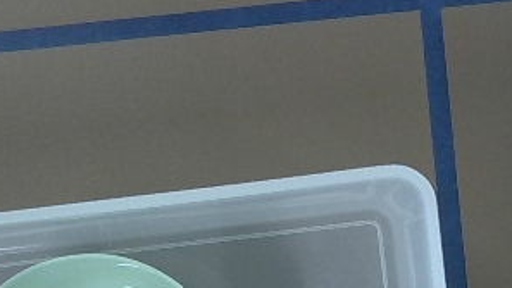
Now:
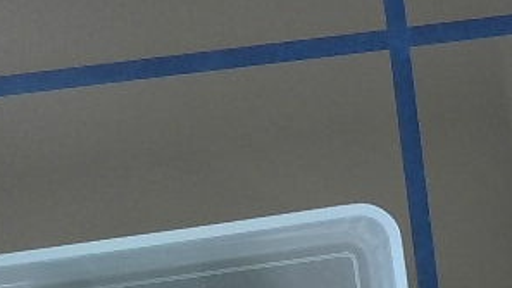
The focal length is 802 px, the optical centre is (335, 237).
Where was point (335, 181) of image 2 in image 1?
[360, 147]
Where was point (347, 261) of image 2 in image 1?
[371, 229]
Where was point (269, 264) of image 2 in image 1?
[291, 231]
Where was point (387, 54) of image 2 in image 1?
[417, 15]
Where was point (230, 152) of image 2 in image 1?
[252, 114]
